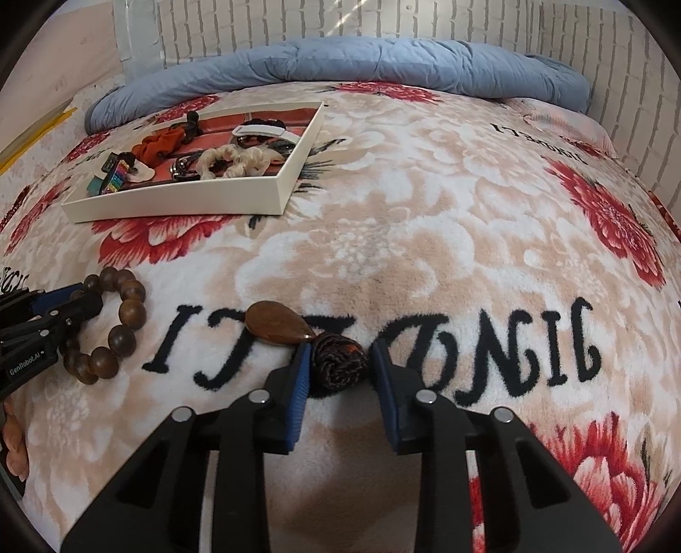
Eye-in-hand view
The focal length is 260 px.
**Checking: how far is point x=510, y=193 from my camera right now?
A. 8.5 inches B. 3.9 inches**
A.

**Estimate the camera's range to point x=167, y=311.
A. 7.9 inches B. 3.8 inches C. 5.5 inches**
C.

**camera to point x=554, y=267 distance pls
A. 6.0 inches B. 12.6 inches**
A.

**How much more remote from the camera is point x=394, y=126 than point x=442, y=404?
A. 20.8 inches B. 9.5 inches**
B.

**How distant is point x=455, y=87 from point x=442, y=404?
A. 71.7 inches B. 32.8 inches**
B.

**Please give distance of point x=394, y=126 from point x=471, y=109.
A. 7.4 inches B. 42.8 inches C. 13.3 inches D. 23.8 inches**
C.

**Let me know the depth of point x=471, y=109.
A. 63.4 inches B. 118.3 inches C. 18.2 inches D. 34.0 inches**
C.

